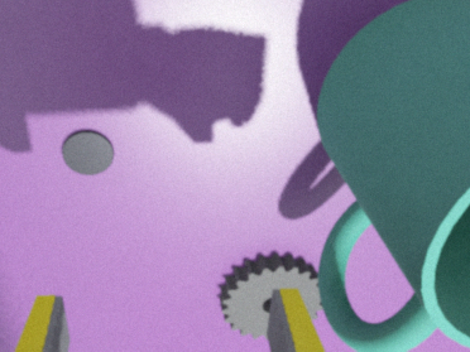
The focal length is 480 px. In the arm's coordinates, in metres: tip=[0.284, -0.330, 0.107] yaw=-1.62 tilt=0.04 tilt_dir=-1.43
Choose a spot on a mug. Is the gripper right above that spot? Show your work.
Mug: pixel (433, 153)
Going straight down, the gripper lands at: (159, 172)
Offset right in the picture ≈ 0.064 m
Offset up in the picture ≈ 0.047 m
Picture right, in the arm's axes = (cos(yaw), sin(yaw)) = (cos(-1.62), sin(-1.62)) = (-0.049, -0.999)
Picture up, in the arm's axes = (-sin(yaw), cos(yaw)) = (0.999, -0.049)
Move = offset right · picture right + offset up · picture up = 0.064 · (-0.049, -0.999) + 0.047 · (0.999, -0.049) = (0.044, -0.066) m
New position = tip + move = (0.284, -0.330) + (0.044, -0.066) = (0.328, -0.396) m
Length of the move = √(0.044² + (-0.066)²) = 0.079 m
Lined up (within 0.02 m)? 0.079 ≥ 0.02, so no
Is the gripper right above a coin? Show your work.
Coin: pixel (87, 153)
Going straight down, the gripper lands at: (159, 172)
Offset right in the picture ≈ -0.028 m
Offset up in the picture ≈ 0.012 m
Picture right, in the arm's axes = (cos(yaw), sin(yaw)) = (cos(-1.62), sin(-1.62)) = (-0.049, -0.999)
Picture up, in the arm's axes = (-sin(yaw), cos(yaw)) = (0.999, -0.049)
Move = offset right · picture right + offset up · picture up = -0.028 · (-0.049, -0.999) + 0.012 · (0.999, -0.049) = (0.013, 0.027) m
New position = tip + move = (0.284, -0.330) + (0.013, 0.027) = (0.297, -0.303) m
Length of the move = √(0.013² + 0.027²) = 0.030 m
Lined up (within 0.02 m)? 0.030 ≥ 0.02, so no
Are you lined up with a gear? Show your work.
Gear: pixel (258, 287)
Going straight down, the gripper lands at: (159, 172)
Offset right in the picture ≈ 0.042 m
Offset up in the picture ≈ -0.058 m
Picture right, in the arm's axes = (cos(yaw), sin(yaw)) = (cos(-1.62), sin(-1.62)) = (-0.049, -0.999)
Picture up, in the arm's axes = (-sin(yaw), cos(yaw)) = (0.999, -0.049)
Move = offset right · picture right + offset up · picture up = 0.042 · (-0.049, -0.999) + (-0.058) · (0.999, -0.049) = (-0.060, -0.039) m
New position = tip + move = (0.284, -0.330) + (-0.060, -0.039) = (0.224, -0.369) m
Length of the move = √((-0.060)² + (-0.039)²) = 0.072 m
Lined up (within 0.02 m)? 0.072 ≥ 0.02, so no
